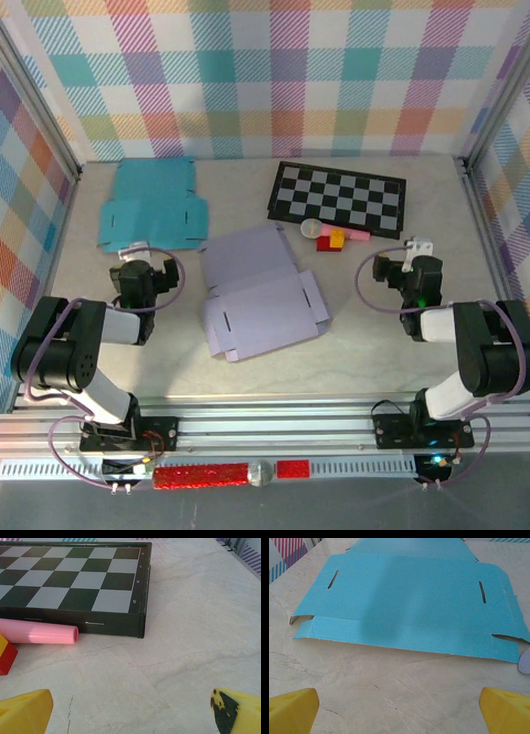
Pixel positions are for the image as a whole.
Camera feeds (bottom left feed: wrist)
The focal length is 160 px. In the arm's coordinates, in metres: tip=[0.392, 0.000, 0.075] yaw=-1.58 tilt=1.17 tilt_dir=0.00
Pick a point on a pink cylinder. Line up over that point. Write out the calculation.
Pink cylinder: at (38, 636)
Going straight down, the gripper lands at: (133, 723)
Gap right in the image ≈ -0.105 m
Gap up in the image ≈ 0.084 m
Image right, in the arm's axes = (cos(yaw), sin(yaw)) = (cos(-1.58), sin(-1.58)) = (-0.009, -1.000)
Image up, in the arm's axes = (-sin(yaw), cos(yaw)) = (1.000, -0.009)
Move = gap right · image right + gap up · image up = -0.105 · (-0.009, -1.000) + 0.084 · (1.000, -0.009) = (0.085, 0.104) m
Target = tip + move = (0.392, 0.000) + (0.085, 0.104) = (0.477, 0.104) m
Distance to move = √(0.085² + 0.104²) = 0.134 m
Already lined up (within 0.02 m)? 0.134 ≥ 0.02, so no
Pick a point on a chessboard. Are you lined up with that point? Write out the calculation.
Chessboard: at (73, 579)
Going straight down, the gripper lands at: (133, 723)
Gap right in the image ≈ -0.076 m
Gap up in the image ≈ 0.166 m
Image right, in the arm's axes = (cos(yaw), sin(yaw)) = (cos(-1.58), sin(-1.58)) = (-0.009, -1.000)
Image up, in the arm's axes = (-sin(yaw), cos(yaw)) = (1.000, -0.009)
Move = gap right · image right + gap up · image up = -0.076 · (-0.009, -1.000) + 0.166 · (1.000, -0.009) = (0.167, 0.075) m
Target = tip + move = (0.392, 0.000) + (0.167, 0.075) = (0.559, 0.075) m
Distance to move = √(0.167² + 0.075²) = 0.183 m
Lined up (within 0.02 m)? 0.183 ≥ 0.02, so no
